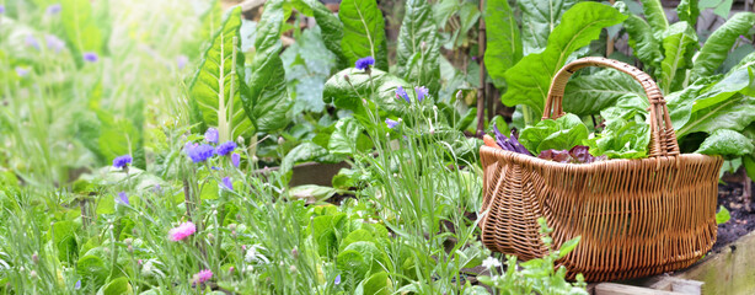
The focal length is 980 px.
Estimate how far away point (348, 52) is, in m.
2.349
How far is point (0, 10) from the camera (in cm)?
89.7
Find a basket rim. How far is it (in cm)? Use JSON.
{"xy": [588, 165], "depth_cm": 154.5}
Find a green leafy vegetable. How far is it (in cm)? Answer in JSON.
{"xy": [553, 134], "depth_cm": 171.0}
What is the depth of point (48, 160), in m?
0.925
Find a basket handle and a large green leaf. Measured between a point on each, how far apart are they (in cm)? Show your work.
Basket handle: at (647, 82), depth ≈ 155.0 cm
Large green leaf: at (221, 84), depth ≈ 208.5 cm
Difference in the image plane ≈ 76.1 cm
Depth difference = 208.5 - 155.0 = 53.5 cm
Distance = √(difference in the image plane² + depth difference²) = √(76.1² + 53.5²) = 93.0 cm
